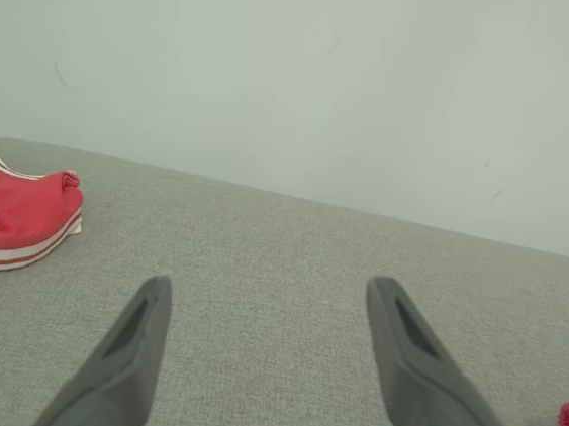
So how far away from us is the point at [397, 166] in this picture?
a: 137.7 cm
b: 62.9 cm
b: 62.9 cm
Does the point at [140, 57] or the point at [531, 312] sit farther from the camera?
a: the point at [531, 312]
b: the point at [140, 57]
b: the point at [140, 57]
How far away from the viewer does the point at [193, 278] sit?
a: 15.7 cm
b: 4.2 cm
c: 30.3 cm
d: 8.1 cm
c: 30.3 cm
